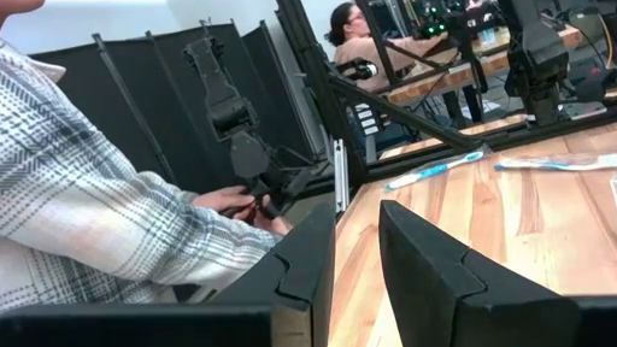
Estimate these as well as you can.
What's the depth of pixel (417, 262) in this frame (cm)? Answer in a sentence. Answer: The distance from the camera to pixel (417, 262) is 7.5 centimeters.
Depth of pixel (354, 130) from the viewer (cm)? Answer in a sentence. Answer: From where the picture was taken, pixel (354, 130) is about 81.5 centimeters away.
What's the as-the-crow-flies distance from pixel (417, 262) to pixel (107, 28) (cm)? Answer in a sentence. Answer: The 3D distance between pixel (417, 262) and pixel (107, 28) comes to 395.0 centimeters.
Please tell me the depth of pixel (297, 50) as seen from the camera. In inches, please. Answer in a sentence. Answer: The range from the camera to pixel (297, 50) is 29.7 inches.
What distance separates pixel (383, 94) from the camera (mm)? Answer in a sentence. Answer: The depth of pixel (383, 94) is 1807 millimeters.
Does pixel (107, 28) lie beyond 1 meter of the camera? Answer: yes
